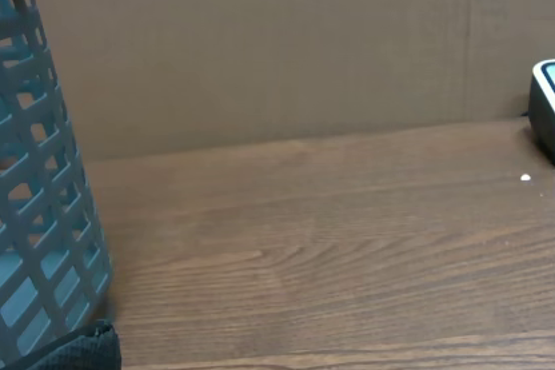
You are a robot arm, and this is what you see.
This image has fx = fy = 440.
1. How far across, left or right, is the large grey plastic basket at <11, 262> from the jaws?
Probably 18.0cm left.
2. How much approach distance remains between the fingertips and the large grey plastic basket at <11, 262>?
That'd be 12.3cm.
